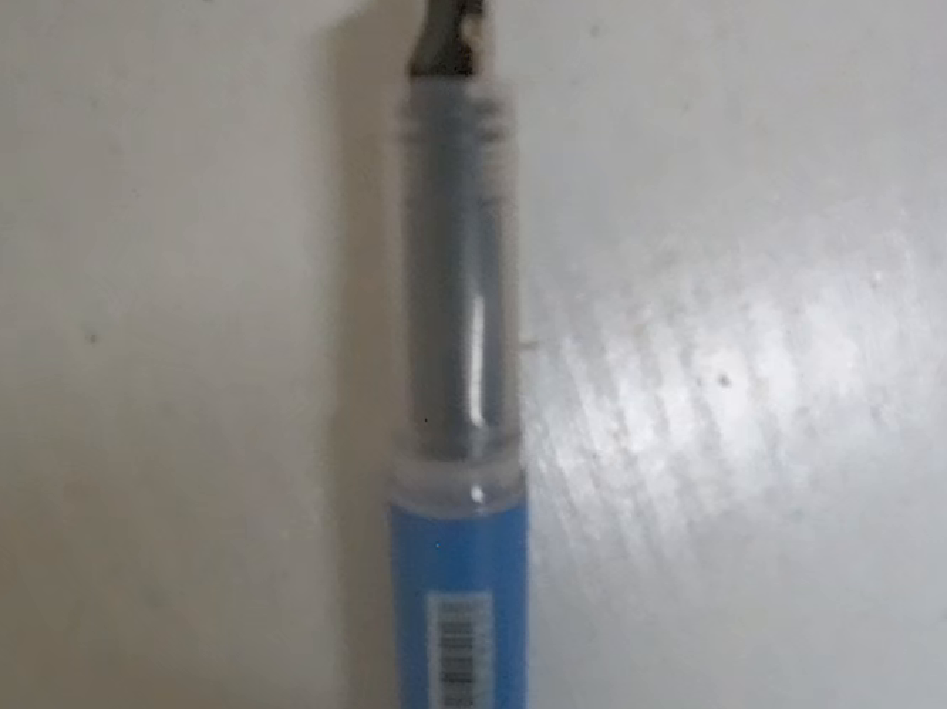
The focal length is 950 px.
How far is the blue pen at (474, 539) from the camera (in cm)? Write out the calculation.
True span ≈ 1.1 cm
Edge pixels: (391, 539), (526, 539)
Apparent span = 526 − 391 = 135 px
Depth = focal length × true span / apparent span = 950 × 1.1 / 135 = 7.7 cm
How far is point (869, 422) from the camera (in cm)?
9.2
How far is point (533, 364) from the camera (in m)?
0.085
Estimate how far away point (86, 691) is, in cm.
8.7
